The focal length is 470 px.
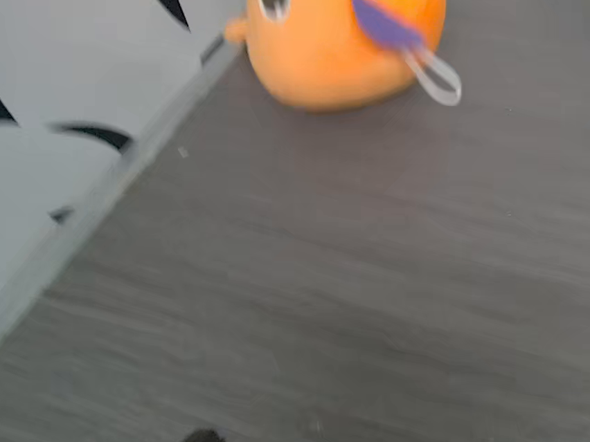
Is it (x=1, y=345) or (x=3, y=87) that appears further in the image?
(x=3, y=87)

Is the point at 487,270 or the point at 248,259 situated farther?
the point at 248,259

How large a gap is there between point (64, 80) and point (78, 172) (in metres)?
0.055

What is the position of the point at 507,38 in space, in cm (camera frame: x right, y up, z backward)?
(15.3, 12.6, -30.5)

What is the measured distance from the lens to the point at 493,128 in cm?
25.9

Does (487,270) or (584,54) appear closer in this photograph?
(487,270)

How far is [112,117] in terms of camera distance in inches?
14.41

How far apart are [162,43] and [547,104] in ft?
0.934

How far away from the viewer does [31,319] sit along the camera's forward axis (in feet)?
0.824

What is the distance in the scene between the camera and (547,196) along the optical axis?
0.224 m

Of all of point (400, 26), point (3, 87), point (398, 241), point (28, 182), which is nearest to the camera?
point (400, 26)

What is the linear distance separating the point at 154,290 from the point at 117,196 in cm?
6.3

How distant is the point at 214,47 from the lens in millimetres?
429

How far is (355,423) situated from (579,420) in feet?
0.295

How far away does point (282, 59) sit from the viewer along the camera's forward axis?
248 millimetres

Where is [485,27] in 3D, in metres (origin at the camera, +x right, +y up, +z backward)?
(0.140, 0.136, -0.316)

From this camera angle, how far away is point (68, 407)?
22.3 cm

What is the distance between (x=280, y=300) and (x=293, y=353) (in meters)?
0.025

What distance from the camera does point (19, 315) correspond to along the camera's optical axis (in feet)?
0.831

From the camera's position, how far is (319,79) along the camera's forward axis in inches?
9.76

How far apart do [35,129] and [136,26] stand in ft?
0.305

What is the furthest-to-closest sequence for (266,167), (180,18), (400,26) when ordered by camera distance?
(180,18), (266,167), (400,26)

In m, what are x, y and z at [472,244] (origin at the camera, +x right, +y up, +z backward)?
(0.089, -0.011, -0.219)
